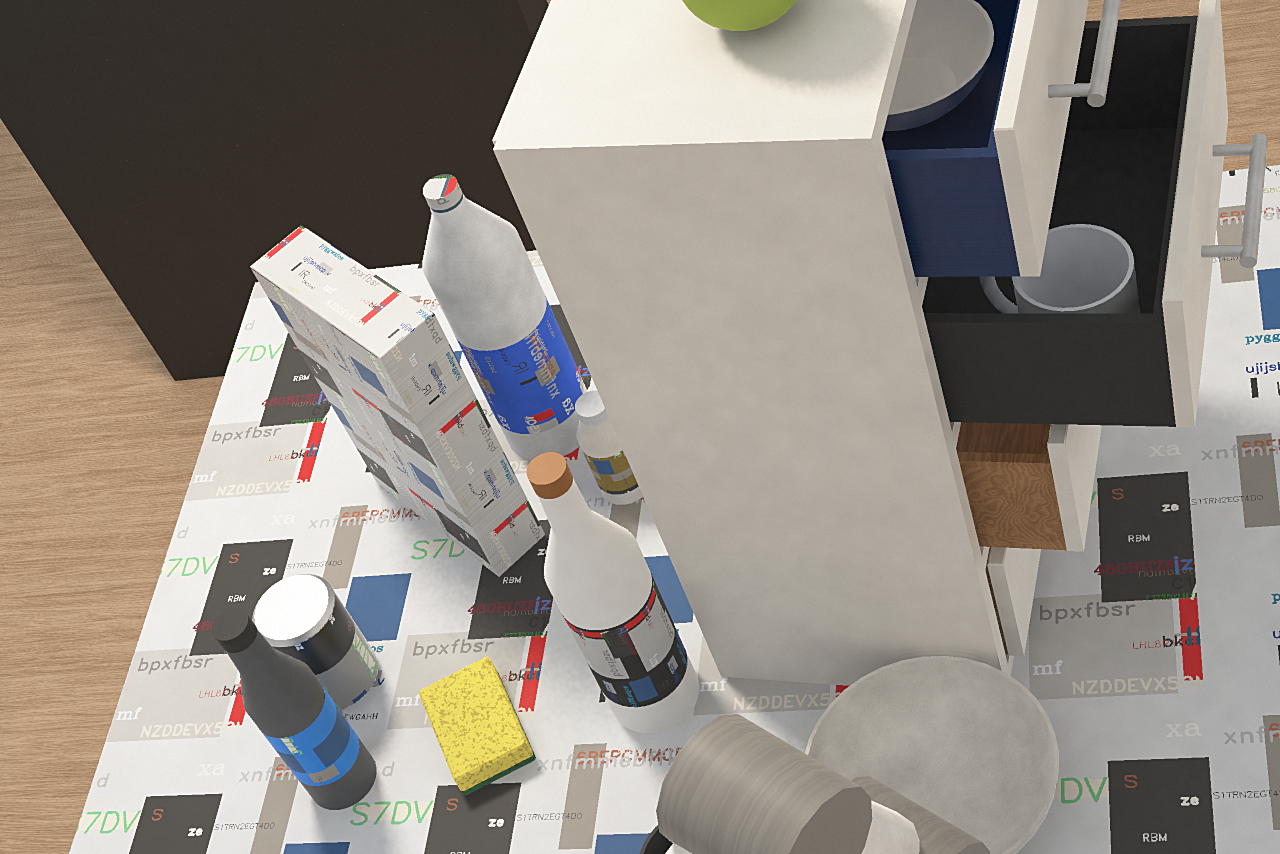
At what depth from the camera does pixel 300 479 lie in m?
1.931

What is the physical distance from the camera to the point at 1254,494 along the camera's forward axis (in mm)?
1626

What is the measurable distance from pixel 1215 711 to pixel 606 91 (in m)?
0.679

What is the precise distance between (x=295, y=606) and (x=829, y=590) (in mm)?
464

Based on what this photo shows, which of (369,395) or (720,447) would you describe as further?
(369,395)

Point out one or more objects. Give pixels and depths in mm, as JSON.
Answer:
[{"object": "bottle", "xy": [604, 451], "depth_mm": 1745}]

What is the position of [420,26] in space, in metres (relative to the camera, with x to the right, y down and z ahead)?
(-0.283, -0.516, 2.580)

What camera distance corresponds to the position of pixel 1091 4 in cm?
320.0

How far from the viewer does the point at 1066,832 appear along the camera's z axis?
4.852ft

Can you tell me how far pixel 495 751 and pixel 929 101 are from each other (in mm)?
641

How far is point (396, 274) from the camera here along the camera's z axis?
208.8cm

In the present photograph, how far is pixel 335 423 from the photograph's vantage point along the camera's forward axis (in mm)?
1968

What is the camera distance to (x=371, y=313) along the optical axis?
5.271 ft

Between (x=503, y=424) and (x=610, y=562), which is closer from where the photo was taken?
(x=610, y=562)

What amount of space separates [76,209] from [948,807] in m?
1.859

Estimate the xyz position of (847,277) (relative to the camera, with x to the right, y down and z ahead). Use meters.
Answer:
(0.128, -0.092, 1.234)

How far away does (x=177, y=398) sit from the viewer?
318.0 cm

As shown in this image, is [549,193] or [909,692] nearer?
[549,193]
